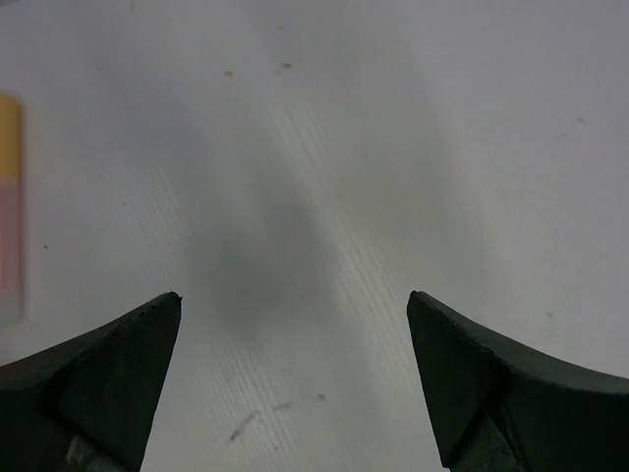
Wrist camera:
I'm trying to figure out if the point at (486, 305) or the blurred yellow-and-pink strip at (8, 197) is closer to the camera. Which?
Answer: The point at (486, 305) and the blurred yellow-and-pink strip at (8, 197) differ in depth, and the closer of them is the blurred yellow-and-pink strip at (8, 197).
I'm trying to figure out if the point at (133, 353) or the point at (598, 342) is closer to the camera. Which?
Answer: The point at (133, 353) and the point at (598, 342) differ in depth, and the closer of them is the point at (133, 353).
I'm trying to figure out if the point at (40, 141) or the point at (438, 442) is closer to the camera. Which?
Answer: The point at (40, 141) and the point at (438, 442) differ in depth, and the closer of them is the point at (438, 442).
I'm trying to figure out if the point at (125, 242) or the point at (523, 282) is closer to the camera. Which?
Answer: The point at (125, 242) and the point at (523, 282) differ in depth, and the closer of them is the point at (125, 242).
